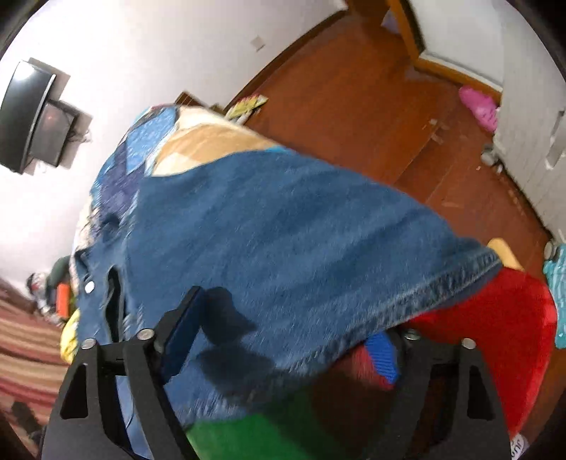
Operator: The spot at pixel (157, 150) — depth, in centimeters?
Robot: 43.6 cm
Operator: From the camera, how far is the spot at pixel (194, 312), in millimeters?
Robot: 89 mm
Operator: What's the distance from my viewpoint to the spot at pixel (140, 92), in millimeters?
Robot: 942 mm
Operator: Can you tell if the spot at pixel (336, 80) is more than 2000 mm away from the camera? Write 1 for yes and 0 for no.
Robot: 0
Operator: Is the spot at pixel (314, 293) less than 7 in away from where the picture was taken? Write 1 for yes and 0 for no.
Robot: 1
